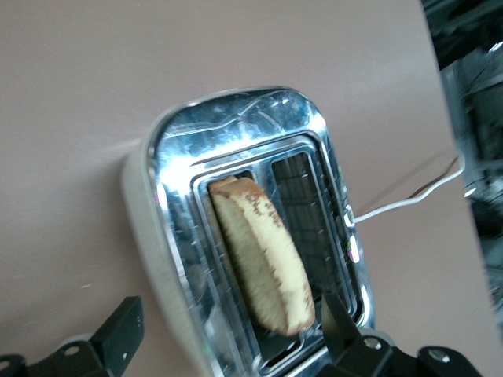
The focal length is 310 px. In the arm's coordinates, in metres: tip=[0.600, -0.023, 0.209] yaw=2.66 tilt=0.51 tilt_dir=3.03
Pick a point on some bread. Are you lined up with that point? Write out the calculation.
Bread: at (262, 256)
Spot straight below the gripper: (209, 285)
Error right in the picture ≈ 0.017 m
Error up in the picture ≈ 0.024 m
Picture right, in the arm's axes = (cos(yaw), sin(yaw)) = (cos(2.66), sin(2.66)) = (-0.886, 0.463)
Picture up, in the arm's axes = (-sin(yaw), cos(yaw)) = (-0.463, -0.886)
Move = error right × picture right + error up × picture up = 0.017 × (-0.886, 0.463) + 0.024 × (-0.463, -0.886) = (-0.026, -0.013) m
New position = tip + move = (0.600, -0.023) + (-0.026, -0.013) = (0.574, -0.036) m
Length of the move = √((-0.026)² + (-0.013)²) = 0.029 m
Lined up (within 0.02 m)? 0.029 ≥ 0.02, so no
